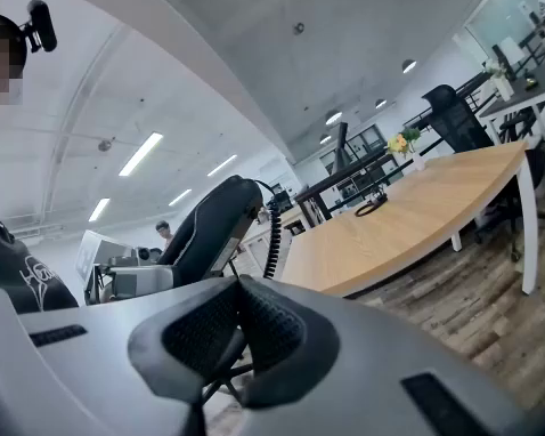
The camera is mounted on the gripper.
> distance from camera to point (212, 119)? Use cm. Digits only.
324.8
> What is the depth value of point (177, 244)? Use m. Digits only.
0.157
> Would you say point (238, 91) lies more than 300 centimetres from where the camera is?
No
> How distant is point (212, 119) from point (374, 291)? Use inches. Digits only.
157.1
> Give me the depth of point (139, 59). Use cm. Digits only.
126.4
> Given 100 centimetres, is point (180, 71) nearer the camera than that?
No
